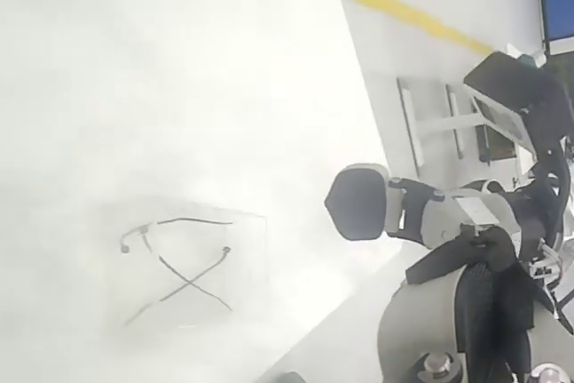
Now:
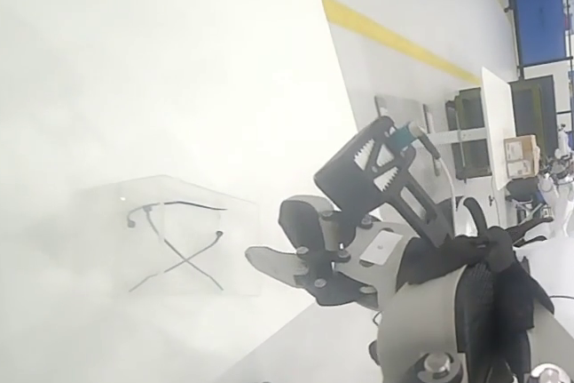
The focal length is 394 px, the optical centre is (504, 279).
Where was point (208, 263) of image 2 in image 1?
[214, 283]
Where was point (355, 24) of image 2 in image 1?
[374, 1]
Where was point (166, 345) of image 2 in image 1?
[170, 376]
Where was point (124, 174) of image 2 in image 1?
[116, 193]
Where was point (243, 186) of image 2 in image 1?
[251, 194]
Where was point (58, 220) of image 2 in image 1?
[40, 252]
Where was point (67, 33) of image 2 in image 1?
[42, 35]
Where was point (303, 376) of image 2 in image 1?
[328, 365]
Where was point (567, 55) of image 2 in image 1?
out of view
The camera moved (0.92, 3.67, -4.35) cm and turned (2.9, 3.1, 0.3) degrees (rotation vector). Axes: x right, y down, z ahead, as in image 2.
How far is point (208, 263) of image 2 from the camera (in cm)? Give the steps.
Same point in image 1: (214, 283)
Lens distortion: small
Corrected for the turn = (214, 283) rotated by (-2.9, -3.1, -0.3) degrees = (179, 305)
Parallax in y = 305 - 263 = 42 px
Pixels from centre = 305 - 279 = 26 px
Depth = (focal length × move down - pixels from centre × move ahead) / parallax = (394 × 3.67 - 26 × (-4.35)) / 42 = (1445.98 - (-113.1)) / 42 = 1559.08 / 42 = 37.1 cm
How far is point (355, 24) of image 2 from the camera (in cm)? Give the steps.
Same point in image 1: (374, 1)
Lens distortion: small
Corrected for the turn = (374, 1) rotated by (-2.9, -3.1, -0.3) degrees = (353, 26)
Parallax in x = 353 - 355 = -2 px, too small to triangulate
Estimated depth ≈ 202.0 cm
